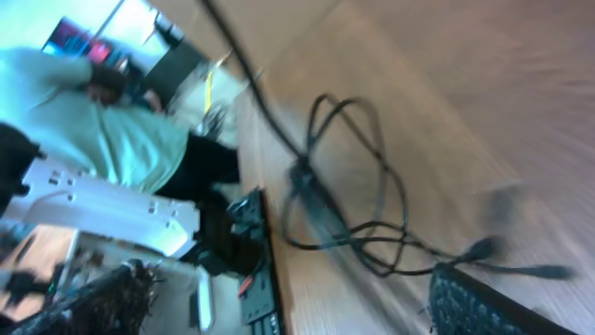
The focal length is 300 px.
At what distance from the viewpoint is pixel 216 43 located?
2.712ft

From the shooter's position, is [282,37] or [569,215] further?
[282,37]

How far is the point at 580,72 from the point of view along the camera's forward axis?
35.7cm

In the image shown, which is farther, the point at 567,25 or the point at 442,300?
the point at 567,25

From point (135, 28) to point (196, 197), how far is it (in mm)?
3321

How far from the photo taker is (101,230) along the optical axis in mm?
355

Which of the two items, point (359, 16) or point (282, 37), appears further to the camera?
point (282, 37)

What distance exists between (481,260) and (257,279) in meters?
0.328

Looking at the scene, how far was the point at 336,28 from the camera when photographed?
74.4 centimetres

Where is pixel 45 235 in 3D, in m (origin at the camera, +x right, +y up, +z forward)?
(-1.413, -0.397, 1.690)

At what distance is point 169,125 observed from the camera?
1186 mm

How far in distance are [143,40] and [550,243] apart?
439.0 cm

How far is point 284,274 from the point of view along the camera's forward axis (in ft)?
1.642

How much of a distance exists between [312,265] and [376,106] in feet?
0.969

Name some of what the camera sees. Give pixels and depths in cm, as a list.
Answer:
- light shirt (102,111): 100.8 cm

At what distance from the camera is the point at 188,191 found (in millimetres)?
1259

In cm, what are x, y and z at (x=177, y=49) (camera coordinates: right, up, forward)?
(-152.2, 150.0, 388.6)

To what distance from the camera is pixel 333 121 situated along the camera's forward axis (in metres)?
0.595
